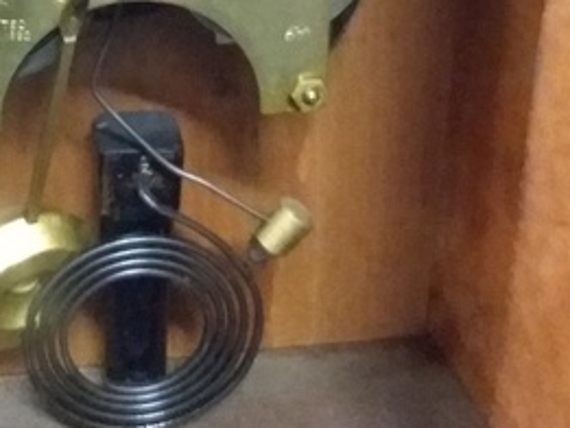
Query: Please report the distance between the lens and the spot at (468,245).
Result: That's 0.478 m.
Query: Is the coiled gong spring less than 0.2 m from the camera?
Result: No
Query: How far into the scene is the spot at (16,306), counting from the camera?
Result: Around 0.465 m.
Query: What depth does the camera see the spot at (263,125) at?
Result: It's 0.471 m away.
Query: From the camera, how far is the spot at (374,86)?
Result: 0.472 m from the camera.
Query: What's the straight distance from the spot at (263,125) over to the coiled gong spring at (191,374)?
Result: I get 0.059 m.
